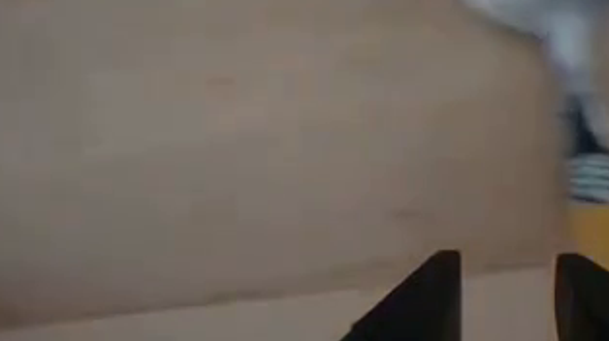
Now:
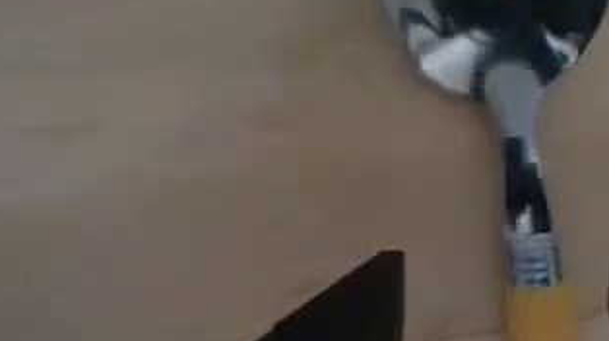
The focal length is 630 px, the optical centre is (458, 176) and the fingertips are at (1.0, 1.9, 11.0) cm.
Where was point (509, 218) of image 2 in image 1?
[568, 143]
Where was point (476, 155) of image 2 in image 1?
[537, 87]
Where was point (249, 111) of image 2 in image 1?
[355, 55]
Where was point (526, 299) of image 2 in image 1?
[589, 216]
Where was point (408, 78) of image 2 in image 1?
[479, 19]
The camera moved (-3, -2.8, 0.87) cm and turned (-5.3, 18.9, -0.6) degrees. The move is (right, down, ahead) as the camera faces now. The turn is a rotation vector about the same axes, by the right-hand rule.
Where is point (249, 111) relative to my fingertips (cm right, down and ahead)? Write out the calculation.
Match in image 1: (355, 55)
Lens distortion: small
Corrected for the turn = (355, 55) rotated by (5.3, -18.9, 0.6) degrees = (116, -28)
Parallax in y = -28 - 111 = -139 px
Pixels from centre = -28 - 176 = -204 px
Depth = (focal length × move down - pixels from centre × move ahead) / parallax = (630 × (-2.8) - (-204) × 0.87) / (-139) = (-1764 - (-177.48)) / (-139) = -1586.52 / (-139) = 11.4 cm
Right of the camera = (x - centre x) × depth / focal length = (249 - 458) × 11.4 / 630 = -3.8 cm
Down from the camera = (y - centre y) × depth / focal length = (111 - 176) × 11.4 / 630 = -1.2 cm
From the fingertips = (right, down, depth) - fingertips = (-3.8, -1.2, 11.4) - (1.0, 1.9, 11.0) = (-4.8, -3.1, 0.4) cm
Would closing now pinch that exact spot? no
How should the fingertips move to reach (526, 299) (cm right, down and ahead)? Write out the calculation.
Match in image 1: (589, 216)
Lens distortion: small
Corrected for the turn = (589, 216) rotated by (5.3, -18.9, 0.6) degrees = (379, 157)
Parallax in x = 379 - 526 = -147 px
Pixels from centre = 379 - 458 = -79 px
Depth = (focal length × move right - pixels from centre × move ahead) / parallax = (630 × (-3) - (-79) × 0.87) / (-147) = (-1890 - (-68.73)) / (-147) = -1821.27 / (-147) = 12.4 cm
Right of the camera = (x - centre x) × depth / focal length = (526 - 458) × 12.4 / 630 = 1.3 cm
Down from the camera = (y - centre y) × depth / focal length = (299 - 176) × 12.4 / 630 = 2.4 cm
From the fingertips = (right, down, depth) - fingertips = (1.3, 2.4, 12.4) - (1.0, 1.9, 11.0) = (0.3, 0.5, 1.4) cm
Would closing now pinch that exact spot? maybe
